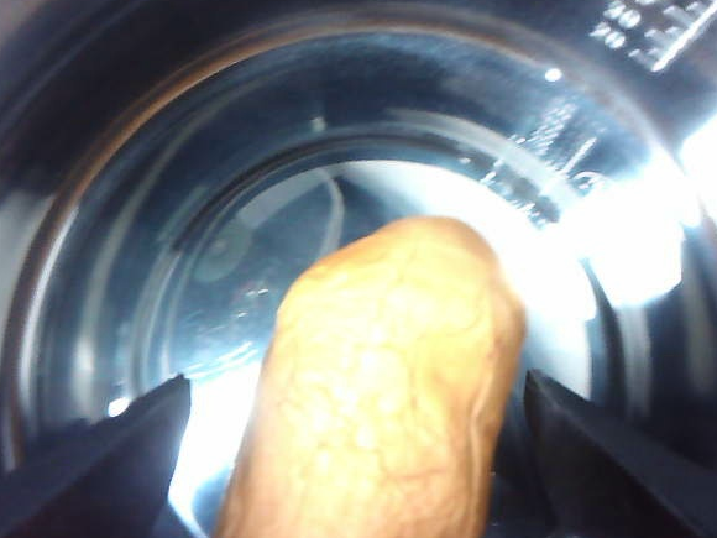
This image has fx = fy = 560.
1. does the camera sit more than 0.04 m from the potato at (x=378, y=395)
yes
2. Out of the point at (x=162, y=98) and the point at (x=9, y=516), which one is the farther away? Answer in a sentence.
Looking at the point at (x=162, y=98) and the point at (x=9, y=516), the one further back is the point at (x=162, y=98).
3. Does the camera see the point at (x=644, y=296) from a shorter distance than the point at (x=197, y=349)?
yes
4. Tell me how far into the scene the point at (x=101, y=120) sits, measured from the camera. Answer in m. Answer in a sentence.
The point at (x=101, y=120) has a depth from the camera of 0.143 m.
